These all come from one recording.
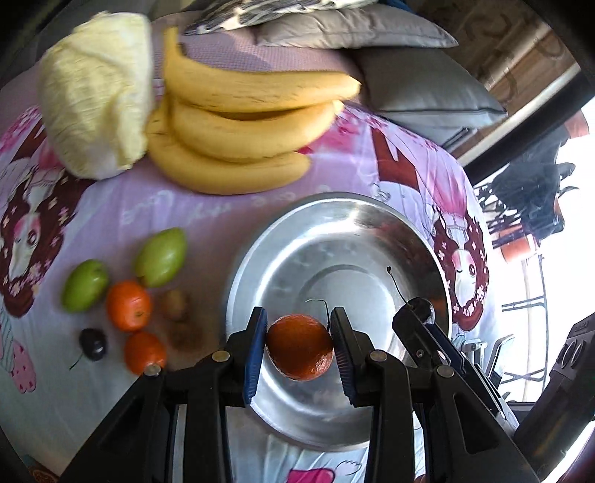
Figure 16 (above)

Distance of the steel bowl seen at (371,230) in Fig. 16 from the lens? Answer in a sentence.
The distance from the camera to the steel bowl seen at (371,230) in Fig. 16 is 22.4 centimeters.
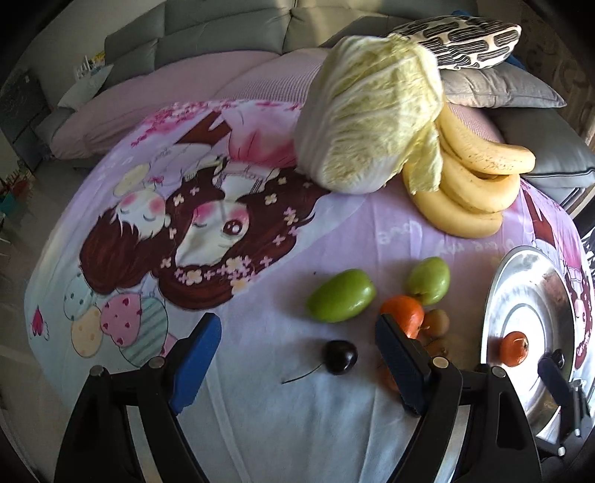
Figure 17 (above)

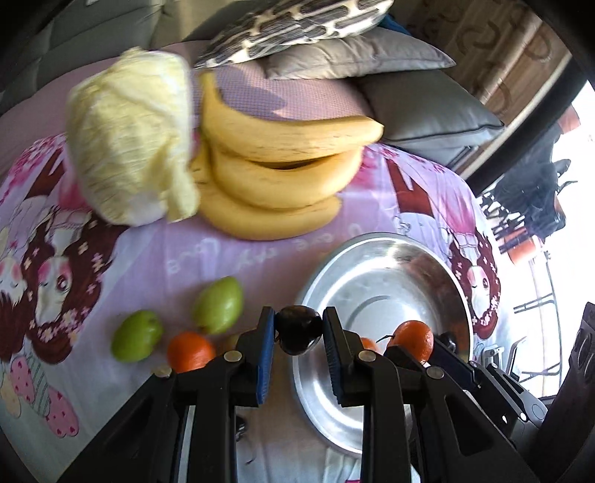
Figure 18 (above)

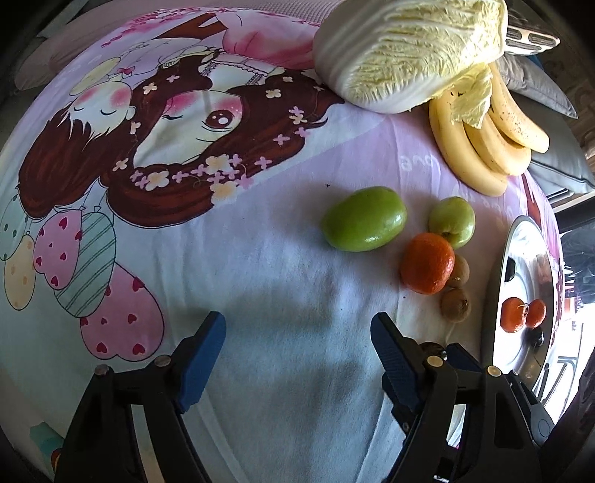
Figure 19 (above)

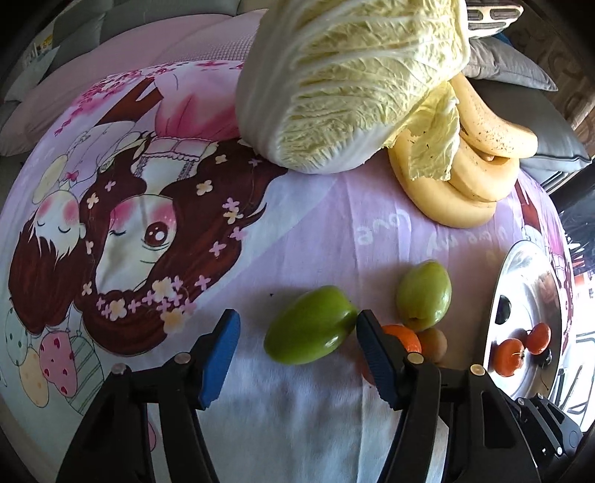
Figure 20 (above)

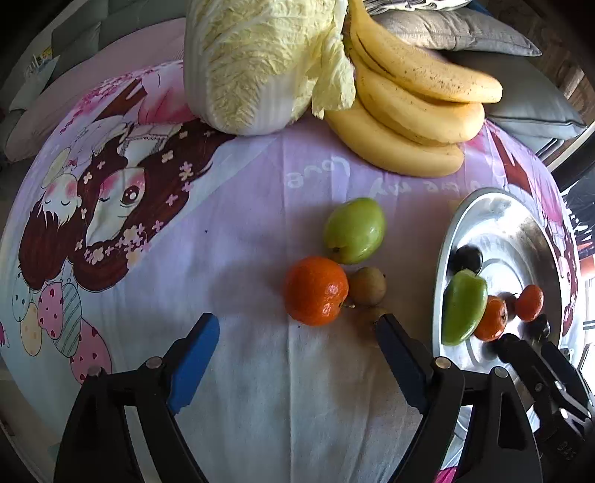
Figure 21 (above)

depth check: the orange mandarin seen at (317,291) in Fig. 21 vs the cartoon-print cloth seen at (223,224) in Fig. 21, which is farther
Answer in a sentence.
Of the orange mandarin seen at (317,291) in Fig. 21 and the cartoon-print cloth seen at (223,224) in Fig. 21, the one sitting further away is the cartoon-print cloth.
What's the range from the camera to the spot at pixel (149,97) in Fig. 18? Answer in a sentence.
From the lens, the spot at pixel (149,97) in Fig. 18 is about 8.2 centimeters away.
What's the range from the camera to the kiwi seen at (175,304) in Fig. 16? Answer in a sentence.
Measured from the camera, the kiwi seen at (175,304) in Fig. 16 is 14.6 centimeters away.
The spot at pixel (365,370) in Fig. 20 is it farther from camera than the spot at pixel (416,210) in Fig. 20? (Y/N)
N
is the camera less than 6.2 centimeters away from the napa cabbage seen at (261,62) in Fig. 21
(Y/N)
N
